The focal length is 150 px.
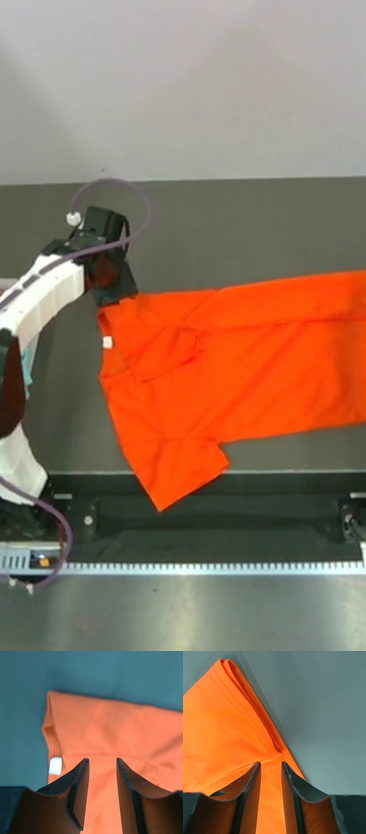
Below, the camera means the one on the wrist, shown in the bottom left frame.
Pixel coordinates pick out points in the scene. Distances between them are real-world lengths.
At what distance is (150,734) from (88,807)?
161 millimetres

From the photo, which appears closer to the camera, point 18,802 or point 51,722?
point 18,802

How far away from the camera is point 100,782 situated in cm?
24.5

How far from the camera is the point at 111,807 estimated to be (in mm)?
270

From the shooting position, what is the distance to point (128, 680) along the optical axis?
20.1cm

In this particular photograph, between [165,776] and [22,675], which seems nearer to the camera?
[22,675]

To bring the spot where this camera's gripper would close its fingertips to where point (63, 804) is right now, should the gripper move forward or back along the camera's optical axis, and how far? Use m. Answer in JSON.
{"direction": "back", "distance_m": 0.091}

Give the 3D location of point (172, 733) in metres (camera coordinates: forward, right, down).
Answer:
(0.233, 0.132, -0.015)

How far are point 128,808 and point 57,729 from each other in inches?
6.04

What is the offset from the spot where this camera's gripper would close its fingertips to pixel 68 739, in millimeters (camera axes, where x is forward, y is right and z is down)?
(61, -43, -23)

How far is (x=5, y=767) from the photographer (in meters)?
0.225

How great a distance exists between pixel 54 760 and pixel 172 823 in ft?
0.666

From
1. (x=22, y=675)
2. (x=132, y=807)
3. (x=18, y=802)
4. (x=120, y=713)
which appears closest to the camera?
(x=18, y=802)

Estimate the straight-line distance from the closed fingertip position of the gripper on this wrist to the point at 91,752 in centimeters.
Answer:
7.4

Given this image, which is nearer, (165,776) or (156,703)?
(156,703)

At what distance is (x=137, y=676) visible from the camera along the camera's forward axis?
20.1cm

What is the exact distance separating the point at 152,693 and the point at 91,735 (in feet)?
0.357

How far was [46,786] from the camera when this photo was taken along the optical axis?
0.080 m

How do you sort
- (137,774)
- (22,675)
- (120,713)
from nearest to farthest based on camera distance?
(137,774) → (22,675) → (120,713)

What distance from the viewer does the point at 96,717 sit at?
0.208 meters

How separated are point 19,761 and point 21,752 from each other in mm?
15

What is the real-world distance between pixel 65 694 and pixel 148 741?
14.3 cm

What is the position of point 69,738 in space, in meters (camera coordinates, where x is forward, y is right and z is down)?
(0.210, -0.030, -0.006)

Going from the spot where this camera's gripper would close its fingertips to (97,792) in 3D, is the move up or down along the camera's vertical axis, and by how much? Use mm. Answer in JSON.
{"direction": "down", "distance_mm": 65}

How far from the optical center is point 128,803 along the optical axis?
7.5cm

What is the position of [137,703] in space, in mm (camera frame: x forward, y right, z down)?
(215, 68, -57)

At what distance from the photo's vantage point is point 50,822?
5.3cm
